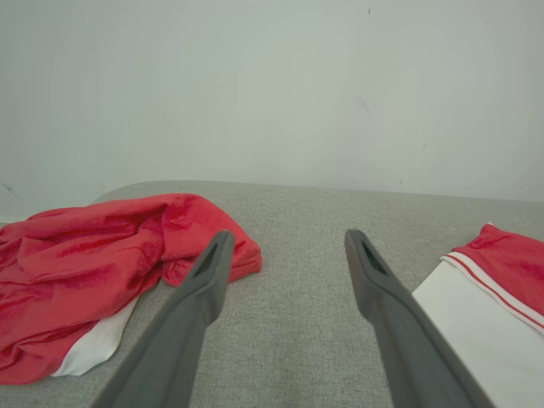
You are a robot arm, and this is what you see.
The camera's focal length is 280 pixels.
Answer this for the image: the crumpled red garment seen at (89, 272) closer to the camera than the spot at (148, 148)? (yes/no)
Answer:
yes
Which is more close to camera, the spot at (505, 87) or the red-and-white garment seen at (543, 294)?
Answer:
Should be the red-and-white garment seen at (543, 294).
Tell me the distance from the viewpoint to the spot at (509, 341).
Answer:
It's roughly 18.4 cm from the lens.
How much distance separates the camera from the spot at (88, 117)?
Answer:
The camera is 63.0 cm from the spot at (88, 117).
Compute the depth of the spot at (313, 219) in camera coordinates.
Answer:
31.8 cm, roughly.
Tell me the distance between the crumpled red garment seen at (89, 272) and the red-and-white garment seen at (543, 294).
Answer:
roughly 34.0 cm
